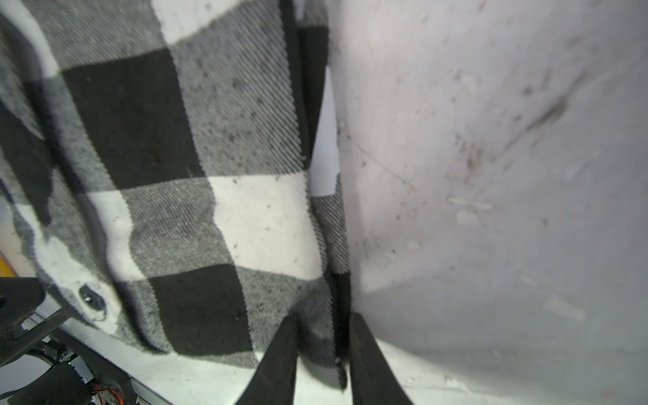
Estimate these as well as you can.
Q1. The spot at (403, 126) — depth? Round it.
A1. 3 inches

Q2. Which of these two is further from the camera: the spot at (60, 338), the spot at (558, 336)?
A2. the spot at (60, 338)

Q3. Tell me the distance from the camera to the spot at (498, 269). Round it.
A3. 3 inches

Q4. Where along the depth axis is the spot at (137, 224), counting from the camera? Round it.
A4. 4 inches

